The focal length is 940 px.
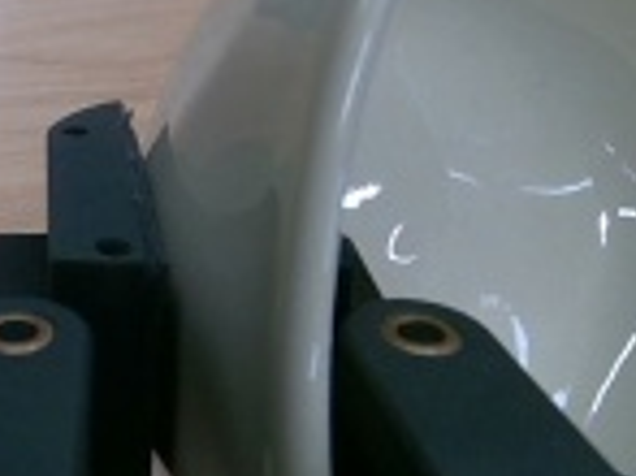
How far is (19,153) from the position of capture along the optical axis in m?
0.286

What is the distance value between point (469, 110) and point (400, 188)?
0.058 feet

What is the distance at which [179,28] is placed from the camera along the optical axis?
361 mm

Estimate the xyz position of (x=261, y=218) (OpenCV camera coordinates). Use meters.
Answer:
(-0.005, -0.002, 0.075)

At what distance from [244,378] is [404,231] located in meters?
0.088

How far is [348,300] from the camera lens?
86mm

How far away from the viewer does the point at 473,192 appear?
16.6cm

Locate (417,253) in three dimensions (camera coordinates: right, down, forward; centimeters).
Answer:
(1.5, 0.2, 16.1)

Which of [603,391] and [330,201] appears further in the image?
[603,391]

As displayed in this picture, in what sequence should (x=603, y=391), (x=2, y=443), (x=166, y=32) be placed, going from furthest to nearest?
(x=166, y=32)
(x=603, y=391)
(x=2, y=443)

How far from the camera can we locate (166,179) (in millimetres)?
92

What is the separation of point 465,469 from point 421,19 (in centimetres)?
10.1

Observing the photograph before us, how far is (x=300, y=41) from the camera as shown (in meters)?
0.076

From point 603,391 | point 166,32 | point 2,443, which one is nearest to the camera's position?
point 2,443

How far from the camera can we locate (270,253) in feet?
0.240

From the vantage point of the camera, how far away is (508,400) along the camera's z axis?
0.230 feet

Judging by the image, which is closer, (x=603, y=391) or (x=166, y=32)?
(x=603, y=391)

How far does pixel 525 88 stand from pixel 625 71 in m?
0.019

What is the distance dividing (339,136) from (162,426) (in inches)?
1.33

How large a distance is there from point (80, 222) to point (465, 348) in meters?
0.034

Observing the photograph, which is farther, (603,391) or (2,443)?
(603,391)

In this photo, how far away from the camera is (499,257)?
170mm

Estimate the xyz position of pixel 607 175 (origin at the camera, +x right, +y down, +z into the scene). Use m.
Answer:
(0.048, -0.011, 0.177)
